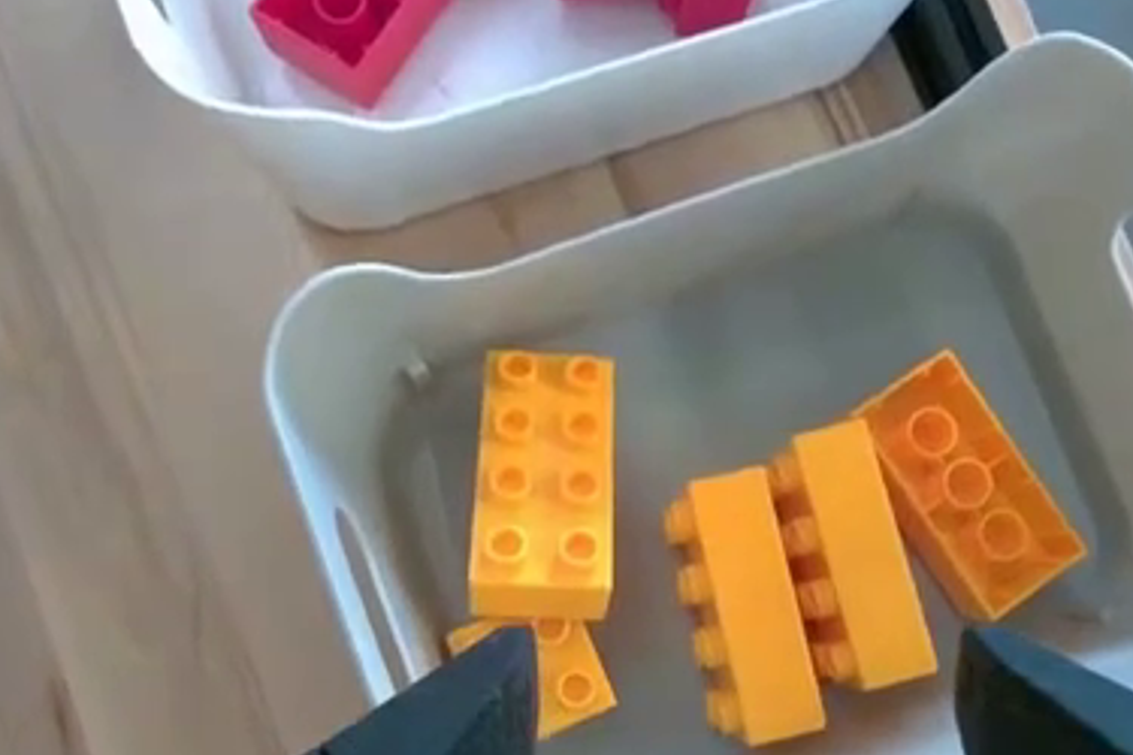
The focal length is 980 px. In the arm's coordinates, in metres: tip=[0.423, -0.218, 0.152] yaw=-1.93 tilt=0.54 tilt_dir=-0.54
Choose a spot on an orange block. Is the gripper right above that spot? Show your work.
Orange block: at (575, 690)
Going straight down, the gripper lands at: (644, 664)
Offset right in the picture: about -0.018 m
Offset up in the picture: about -0.006 m
Picture right, in the arm's axes = (cos(yaw), sin(yaw)) = (cos(-1.93), sin(-1.93)) = (-0.352, -0.936)
Picture up, in the arm's axes = (-sin(yaw), cos(yaw)) = (0.936, -0.352)
Move = offset right * picture right + offset up * picture up = -0.018 * (-0.352, -0.936) + (-0.006) * (0.936, -0.352) = (0.001, 0.019) m
Target = tip + move = (0.423, -0.218) + (0.001, 0.019) = (0.424, -0.199) m
Distance to move = sqrt(0.001^2 + 0.019^2) = 0.019 m
Lined up (within 0.02 m)? 0.019 < 0.02, so yes
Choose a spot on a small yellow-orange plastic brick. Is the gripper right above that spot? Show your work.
Small yellow-orange plastic brick: at (723, 530)
Going straight down, the gripper lands at: (644, 664)
Offset right in the picture: about 0.016 m
Offset up in the picture: about 0.032 m
Picture right, in the arm's axes = (cos(yaw), sin(yaw)) = (cos(-1.93), sin(-1.93)) = (-0.352, -0.936)
Picture up, in the arm's axes = (-sin(yaw), cos(yaw)) = (0.936, -0.352)
Move = offset right * picture right + offset up * picture up = 0.016 * (-0.352, -0.936) + 0.032 * (0.936, -0.352) = (0.024, -0.026) m
Target = tip + move = (0.423, -0.218) + (0.024, -0.026) = (0.447, -0.244) m
Distance to move = sqrt(0.024^2 + (-0.026)^2) = 0.035 m
Lined up (within 0.02 m)? 0.035 >= 0.02, so no
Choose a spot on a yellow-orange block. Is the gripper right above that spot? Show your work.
Yellow-orange block: at (980, 514)
Going straight down, the gripper lands at: (644, 664)
Offset right in the picture: about 0.086 m
Offset up in the picture: about 0.039 m
Picture right, in the arm's axes = (cos(yaw), sin(yaw)) = (cos(-1.93), sin(-1.93)) = (-0.352, -0.936)
Picture up, in the arm's axes = (-sin(yaw), cos(yaw)) = (0.936, -0.352)
Move = offset right * picture right + offset up * picture up = 0.086 * (-0.352, -0.936) + 0.039 * (0.936, -0.352) = (0.006, -0.094) m
Target = tip + move = (0.423, -0.218) + (0.006, -0.094) = (0.429, -0.312) m
Distance to move = sqrt(0.006^2 + (-0.094)^2) = 0.094 m
Lined up (within 0.02 m)? 0.094 >= 0.02, so no
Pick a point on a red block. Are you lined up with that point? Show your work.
Red block: at (348, 7)
Going straight down, the gripper lands at: (644, 664)
Offset right in the picture: about -0.080 m
Offset up in the picture: about 0.169 m
Picture right, in the arm's axes = (cos(yaw), sin(yaw)) = (cos(-1.93), sin(-1.93)) = (-0.352, -0.936)
Picture up, in the arm's axes = (-sin(yaw), cos(yaw)) = (0.936, -0.352)
Move = offset right * picture right + offset up * picture up = -0.080 * (-0.352, -0.936) + 0.169 * (0.936, -0.352) = (0.186, 0.015) m
Target = tip + move = (0.423, -0.218) + (0.186, 0.015) = (0.609, -0.203) m
Distance to move = sqrt(0.186^2 + 0.015^2) = 0.187 m
Lined up (within 0.02 m)? 0.187 >= 0.02, so no
